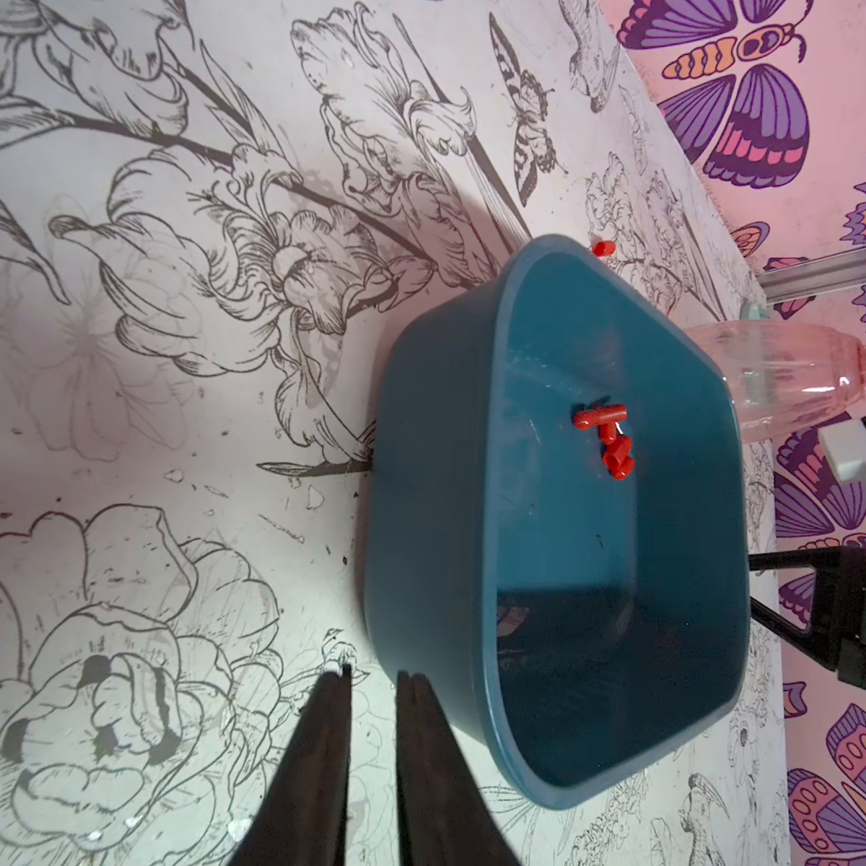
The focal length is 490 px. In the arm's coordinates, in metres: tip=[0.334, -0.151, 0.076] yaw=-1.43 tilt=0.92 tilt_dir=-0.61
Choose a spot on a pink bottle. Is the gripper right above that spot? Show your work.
Pink bottle: pixel (773, 374)
Where the gripper would land: (226, 633)
Gap right in the picture ≈ 0.334 m
Gap up in the picture ≈ 0.115 m
Picture right, in the arm's axes = (cos(yaw), sin(yaw)) = (cos(-1.43), sin(-1.43)) = (0.140, -0.990)
Picture up, in the arm's axes = (-sin(yaw), cos(yaw)) = (0.990, 0.140)
Move = gap right * picture right + gap up * picture up = 0.334 * (0.140, -0.990) + 0.115 * (0.990, 0.140) = (0.161, -0.315) m
New position = tip + move = (0.334, -0.151) + (0.161, -0.315) = (0.495, -0.466) m
Distance to move = sqrt(0.161^2 + (-0.315)^2) = 0.354 m
Lined up (within 0.02 m)? 0.354 >= 0.02, so no
